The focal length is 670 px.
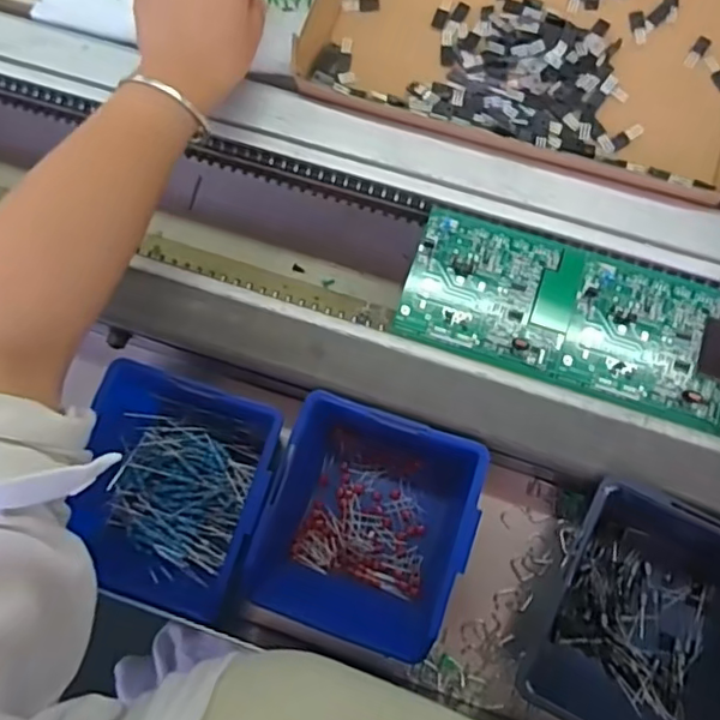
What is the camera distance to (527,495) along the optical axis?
1.521 feet

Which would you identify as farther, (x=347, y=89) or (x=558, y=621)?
(x=347, y=89)

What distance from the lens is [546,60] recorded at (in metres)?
0.47

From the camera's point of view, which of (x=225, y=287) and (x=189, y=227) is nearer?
(x=225, y=287)

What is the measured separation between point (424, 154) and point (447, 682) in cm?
35.0

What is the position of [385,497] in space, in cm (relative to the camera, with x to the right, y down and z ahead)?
(1.8, 9.3, 46.5)

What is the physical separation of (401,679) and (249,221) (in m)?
0.39

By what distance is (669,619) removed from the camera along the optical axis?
43.2 cm

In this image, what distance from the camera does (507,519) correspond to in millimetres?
459

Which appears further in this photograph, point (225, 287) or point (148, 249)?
point (148, 249)

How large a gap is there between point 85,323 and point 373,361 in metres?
0.17

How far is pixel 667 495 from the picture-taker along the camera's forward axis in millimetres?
395

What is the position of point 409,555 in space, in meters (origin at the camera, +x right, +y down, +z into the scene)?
(0.034, 0.129, 0.457)

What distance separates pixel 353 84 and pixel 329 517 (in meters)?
0.31

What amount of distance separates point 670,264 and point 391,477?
239 mm

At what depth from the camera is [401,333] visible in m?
0.45

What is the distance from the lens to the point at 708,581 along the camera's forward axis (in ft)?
1.42

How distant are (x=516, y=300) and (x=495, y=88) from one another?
0.16m

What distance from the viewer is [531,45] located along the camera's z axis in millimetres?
470

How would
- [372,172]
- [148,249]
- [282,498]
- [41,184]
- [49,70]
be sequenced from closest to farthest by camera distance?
[41,184] < [282,498] < [372,172] < [49,70] < [148,249]

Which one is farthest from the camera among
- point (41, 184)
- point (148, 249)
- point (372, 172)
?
point (148, 249)

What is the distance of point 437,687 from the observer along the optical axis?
1.444ft

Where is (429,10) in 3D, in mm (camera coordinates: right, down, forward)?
(52, -266, 496)
